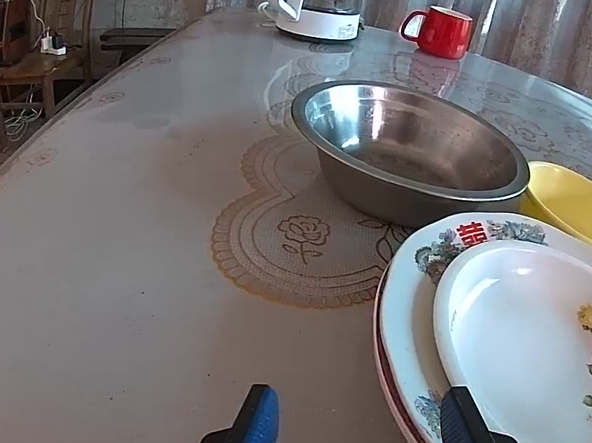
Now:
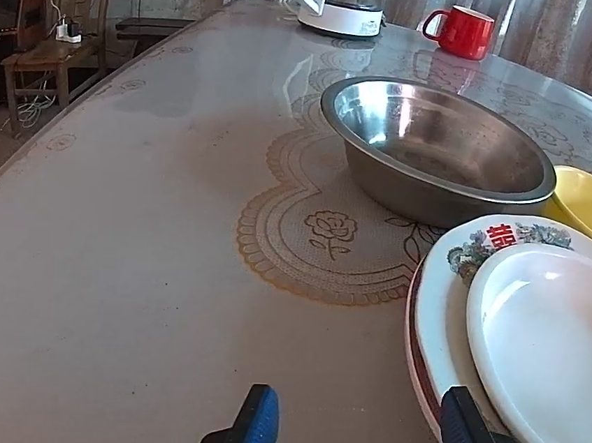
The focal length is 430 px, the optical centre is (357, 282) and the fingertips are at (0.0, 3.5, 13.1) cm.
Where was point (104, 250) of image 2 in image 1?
[84, 261]
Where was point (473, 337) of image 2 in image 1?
[440, 336]
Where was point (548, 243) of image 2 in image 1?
[521, 239]
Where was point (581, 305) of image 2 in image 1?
[556, 300]
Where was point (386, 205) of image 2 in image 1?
[359, 207]
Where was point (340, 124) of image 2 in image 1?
[310, 130]
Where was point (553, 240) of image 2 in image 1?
[526, 236]
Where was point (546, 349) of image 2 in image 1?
[519, 344]
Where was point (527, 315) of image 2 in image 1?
[499, 311]
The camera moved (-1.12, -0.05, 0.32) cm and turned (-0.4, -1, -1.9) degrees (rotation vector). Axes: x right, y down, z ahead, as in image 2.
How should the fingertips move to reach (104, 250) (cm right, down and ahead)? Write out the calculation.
Match in image 1: (84, 261)
Lens distortion: too large to triangulate
Depth by eye ≈ 21.0 cm
Right of the camera ≈ -14.1 cm
Down from the camera ≈ -1.8 cm
Offset = (right, down, depth) - fingertips = (-14.1, -1.8, 21.0) - (0.0, 3.5, 13.1) = (-14.1, -5.3, 7.9) cm
Between the fingers? no
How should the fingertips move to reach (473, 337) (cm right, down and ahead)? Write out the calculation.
Match in image 1: (440, 336)
Lens distortion: too large to triangulate
Depth by eye ≈ 17.4 cm
Right of the camera ≈ 4.9 cm
Down from the camera ≈ 2.3 cm
Offset = (right, down, depth) - fingertips = (4.9, 2.3, 17.4) - (0.0, 3.5, 13.1) = (4.9, -1.2, 4.3) cm
Between the fingers? no
